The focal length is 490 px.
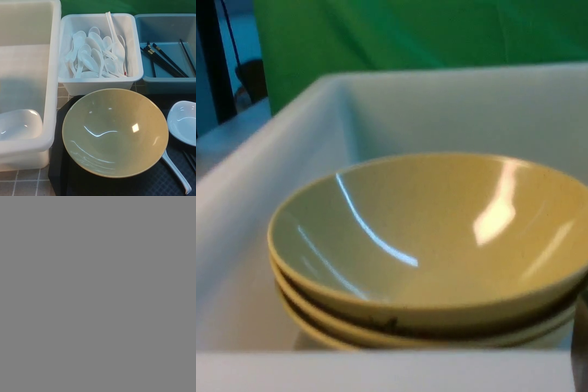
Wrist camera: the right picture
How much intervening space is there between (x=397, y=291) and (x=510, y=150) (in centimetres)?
31.5

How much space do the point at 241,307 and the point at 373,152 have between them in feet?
1.190

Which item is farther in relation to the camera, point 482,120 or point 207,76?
point 207,76

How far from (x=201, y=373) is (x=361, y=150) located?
1.628 feet

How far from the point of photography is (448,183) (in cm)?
44.5

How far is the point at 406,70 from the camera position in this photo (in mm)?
661

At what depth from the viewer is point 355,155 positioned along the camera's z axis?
2.109 ft

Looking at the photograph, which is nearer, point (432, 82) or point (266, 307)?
point (266, 307)

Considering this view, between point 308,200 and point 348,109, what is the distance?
0.266m

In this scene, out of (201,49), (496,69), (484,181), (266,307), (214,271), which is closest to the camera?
(214,271)

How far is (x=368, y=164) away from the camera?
1.439ft

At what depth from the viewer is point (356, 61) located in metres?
0.668

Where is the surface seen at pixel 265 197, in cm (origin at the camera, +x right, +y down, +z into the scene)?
(-9.3, 0.1, 37.0)

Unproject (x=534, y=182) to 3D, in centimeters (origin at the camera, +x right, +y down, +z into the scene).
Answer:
(12.0, -1.1, 40.6)

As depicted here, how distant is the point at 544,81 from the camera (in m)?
0.588

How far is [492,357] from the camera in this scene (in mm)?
166

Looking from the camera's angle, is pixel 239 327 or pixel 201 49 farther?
pixel 201 49

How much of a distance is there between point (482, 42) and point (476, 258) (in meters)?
0.335

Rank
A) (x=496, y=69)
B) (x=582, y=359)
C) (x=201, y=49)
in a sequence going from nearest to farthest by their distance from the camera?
(x=582, y=359) → (x=496, y=69) → (x=201, y=49)

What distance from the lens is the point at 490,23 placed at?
616 millimetres

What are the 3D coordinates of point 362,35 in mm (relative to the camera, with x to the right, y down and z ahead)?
(-39, -210, 652)

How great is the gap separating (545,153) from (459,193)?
0.235 meters

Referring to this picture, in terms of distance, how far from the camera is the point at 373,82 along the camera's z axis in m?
0.615
